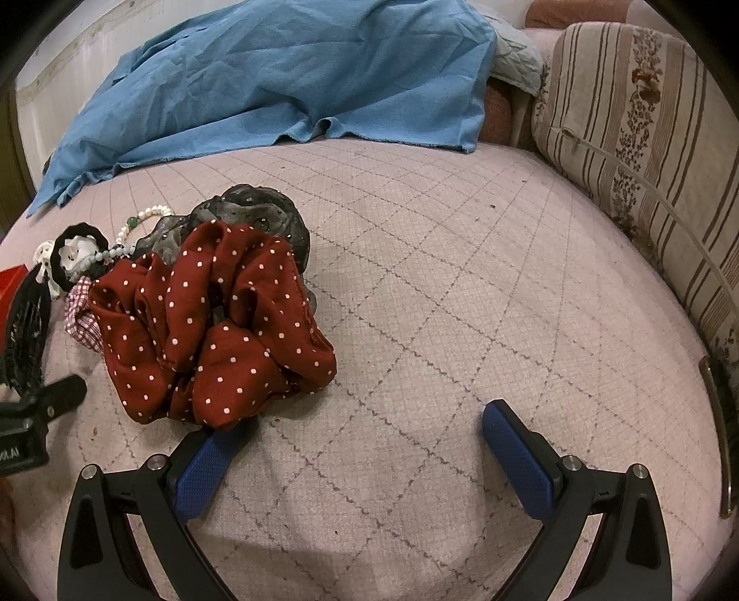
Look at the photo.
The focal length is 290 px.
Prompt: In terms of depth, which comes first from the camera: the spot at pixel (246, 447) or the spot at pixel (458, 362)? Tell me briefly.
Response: Closer: the spot at pixel (246, 447)

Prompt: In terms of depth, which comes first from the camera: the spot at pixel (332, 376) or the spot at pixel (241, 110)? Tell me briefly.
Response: Closer: the spot at pixel (332, 376)

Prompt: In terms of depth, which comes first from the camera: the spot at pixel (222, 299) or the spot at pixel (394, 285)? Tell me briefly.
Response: Closer: the spot at pixel (222, 299)

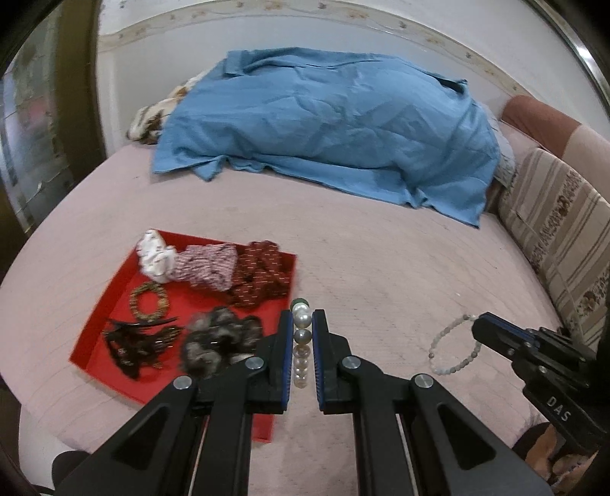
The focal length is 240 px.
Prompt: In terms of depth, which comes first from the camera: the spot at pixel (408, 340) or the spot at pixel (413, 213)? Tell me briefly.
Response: Closer: the spot at pixel (408, 340)

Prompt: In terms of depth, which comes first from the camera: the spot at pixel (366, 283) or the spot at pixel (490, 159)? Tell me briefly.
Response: Closer: the spot at pixel (366, 283)

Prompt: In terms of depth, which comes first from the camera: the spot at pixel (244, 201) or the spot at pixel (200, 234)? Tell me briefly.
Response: Closer: the spot at pixel (200, 234)

